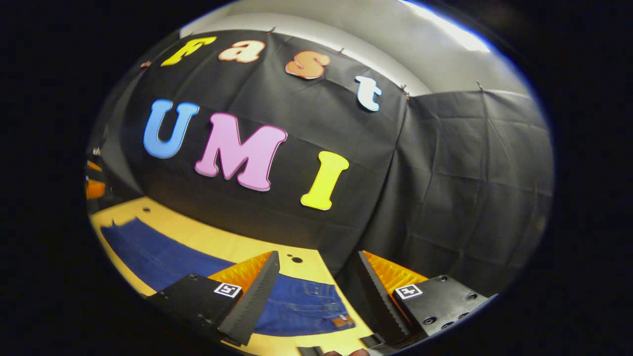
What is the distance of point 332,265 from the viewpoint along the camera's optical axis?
2.792 ft

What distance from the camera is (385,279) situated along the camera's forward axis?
3.23 inches

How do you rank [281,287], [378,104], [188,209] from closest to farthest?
[281,287] → [188,209] → [378,104]

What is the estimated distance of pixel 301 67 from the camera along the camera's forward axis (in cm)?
60.2

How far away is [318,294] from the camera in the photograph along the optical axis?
1.287 feet

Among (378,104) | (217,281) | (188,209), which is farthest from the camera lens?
(378,104)

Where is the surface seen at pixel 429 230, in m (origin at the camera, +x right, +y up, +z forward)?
(0.544, -0.265, 0.590)

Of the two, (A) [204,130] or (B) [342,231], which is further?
(B) [342,231]

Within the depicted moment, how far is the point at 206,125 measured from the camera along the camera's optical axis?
519 millimetres

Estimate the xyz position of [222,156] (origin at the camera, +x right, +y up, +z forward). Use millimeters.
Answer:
(-392, 117, 563)

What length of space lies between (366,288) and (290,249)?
0.70m

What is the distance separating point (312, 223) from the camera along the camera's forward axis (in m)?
0.75

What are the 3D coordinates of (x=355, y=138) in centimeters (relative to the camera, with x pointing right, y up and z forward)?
(18.9, 24.7, 74.4)

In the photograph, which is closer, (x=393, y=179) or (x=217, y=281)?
(x=217, y=281)

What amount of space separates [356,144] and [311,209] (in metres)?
0.42

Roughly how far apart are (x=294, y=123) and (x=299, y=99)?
0.14 metres

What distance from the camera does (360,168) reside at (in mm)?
784

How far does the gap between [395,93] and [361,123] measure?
0.46 m

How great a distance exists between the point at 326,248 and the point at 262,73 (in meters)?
1.09

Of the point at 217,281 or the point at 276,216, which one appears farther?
the point at 276,216

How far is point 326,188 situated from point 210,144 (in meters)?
0.56

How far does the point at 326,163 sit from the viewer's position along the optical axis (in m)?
0.71

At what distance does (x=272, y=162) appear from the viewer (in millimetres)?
638
